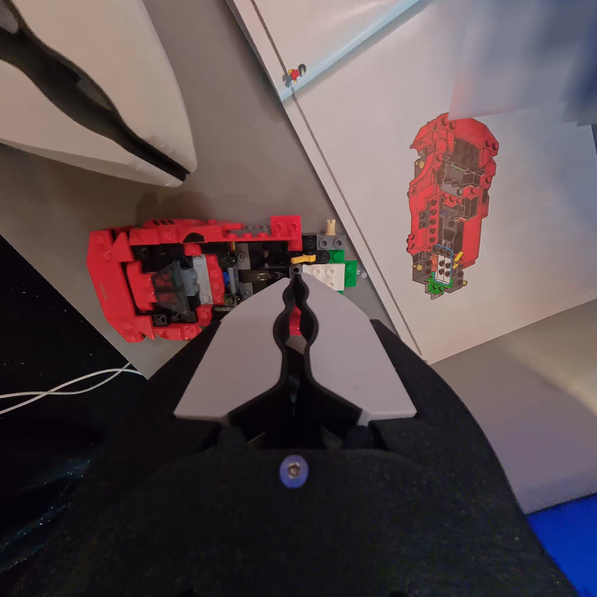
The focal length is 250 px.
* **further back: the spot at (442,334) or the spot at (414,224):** spot at (442,334)
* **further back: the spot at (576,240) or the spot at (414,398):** spot at (576,240)
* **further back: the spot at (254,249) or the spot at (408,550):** spot at (254,249)
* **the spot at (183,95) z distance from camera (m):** 0.13
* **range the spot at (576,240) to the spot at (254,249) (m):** 0.19
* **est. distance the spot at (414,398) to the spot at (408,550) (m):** 0.03
